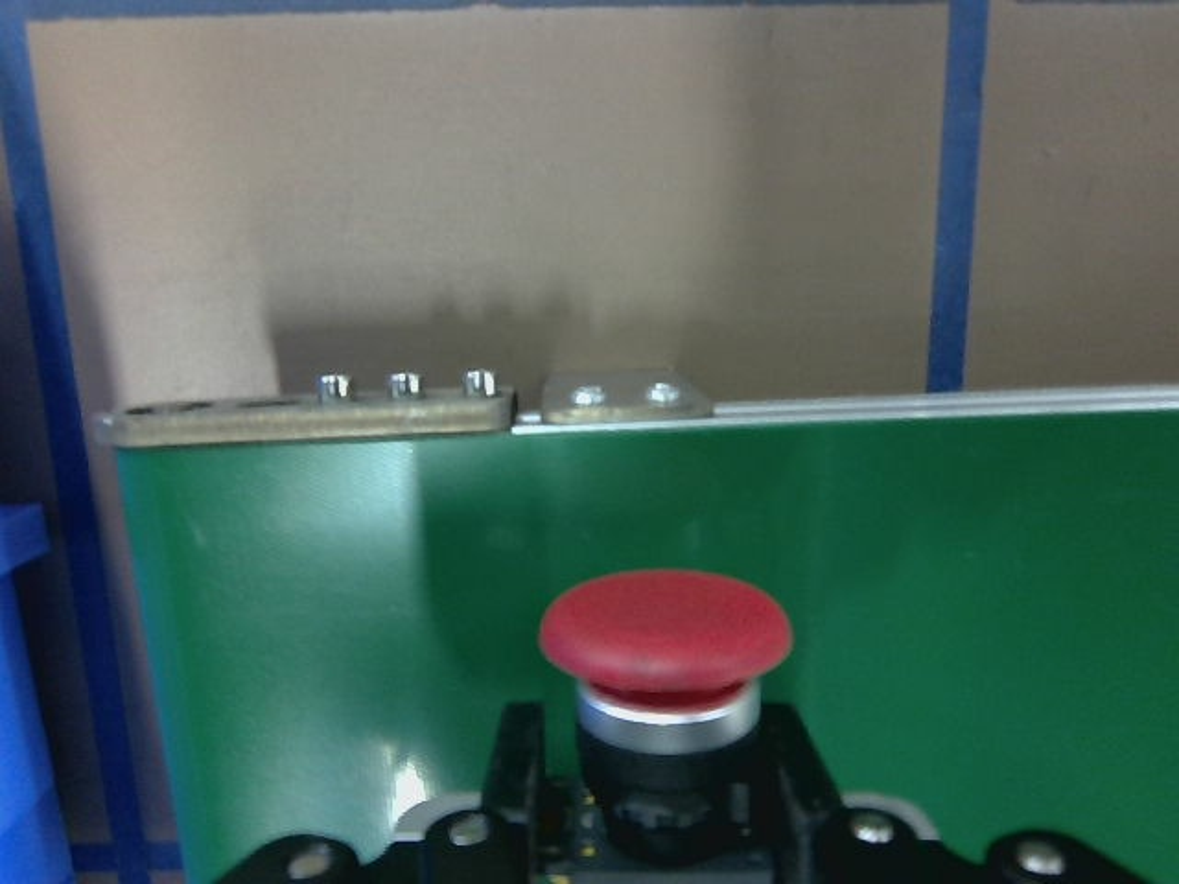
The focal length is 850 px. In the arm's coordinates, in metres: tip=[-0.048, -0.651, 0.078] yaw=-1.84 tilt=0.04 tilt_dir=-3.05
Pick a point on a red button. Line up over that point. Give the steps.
Red button: pixel (653, 636)
Going straight down, the gripper lands at: (660, 751)
Gap right in the picture ~ -0.002 m
Gap up in the picture ~ 0.030 m
Picture right, in the arm's axes = (cos(yaw), sin(yaw)) = (cos(-1.84), sin(-1.84)) = (-0.266, -0.964)
Picture up, in the arm's axes = (-sin(yaw), cos(yaw)) = (0.964, -0.266)
Move = gap right * picture right + gap up * picture up = -0.002 * (-0.266, -0.964) + 0.030 * (0.964, -0.266) = (0.029, -0.006) m
Target = tip + move = (-0.048, -0.651) + (0.029, -0.006) = (-0.019, -0.657) m
Length of the move = sqrt(0.029**2 + (-0.006)**2) = 0.030 m
Already lined up (within 0.02 m)? 0.030 >= 0.02, so no
